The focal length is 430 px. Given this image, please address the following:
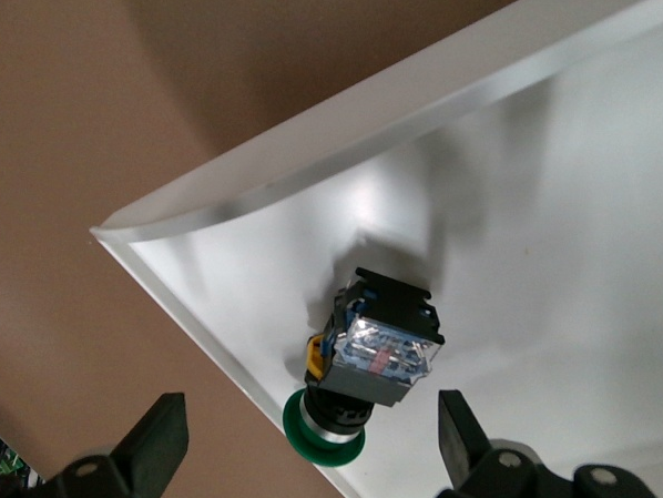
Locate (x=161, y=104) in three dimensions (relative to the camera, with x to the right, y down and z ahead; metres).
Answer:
(-0.084, -0.071, 0.212)

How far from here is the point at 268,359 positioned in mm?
197

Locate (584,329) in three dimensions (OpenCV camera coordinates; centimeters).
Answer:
(10.8, 3.5, 18.0)

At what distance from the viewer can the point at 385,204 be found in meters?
0.15

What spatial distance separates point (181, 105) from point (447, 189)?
140 mm

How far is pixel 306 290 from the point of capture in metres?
0.17

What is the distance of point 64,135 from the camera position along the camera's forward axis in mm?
222

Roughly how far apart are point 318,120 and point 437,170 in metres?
0.05

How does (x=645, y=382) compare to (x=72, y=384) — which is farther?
(x=72, y=384)

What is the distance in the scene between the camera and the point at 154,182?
235 millimetres

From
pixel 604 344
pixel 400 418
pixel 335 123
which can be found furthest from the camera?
pixel 400 418

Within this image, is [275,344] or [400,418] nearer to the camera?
[275,344]

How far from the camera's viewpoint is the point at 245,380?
0.20 m

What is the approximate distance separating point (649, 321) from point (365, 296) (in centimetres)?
12.4

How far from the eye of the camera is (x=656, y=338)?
181 mm

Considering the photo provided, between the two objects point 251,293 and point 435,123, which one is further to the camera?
point 251,293

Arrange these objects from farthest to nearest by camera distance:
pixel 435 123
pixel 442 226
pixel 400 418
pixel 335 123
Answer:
1. pixel 400 418
2. pixel 442 226
3. pixel 335 123
4. pixel 435 123

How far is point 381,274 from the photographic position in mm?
168

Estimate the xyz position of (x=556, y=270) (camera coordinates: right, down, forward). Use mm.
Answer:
(87, 8, 164)

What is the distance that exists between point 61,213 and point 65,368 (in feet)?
0.45

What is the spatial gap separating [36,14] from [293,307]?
6.85 inches

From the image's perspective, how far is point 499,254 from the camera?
0.528ft

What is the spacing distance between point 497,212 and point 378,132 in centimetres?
8.7
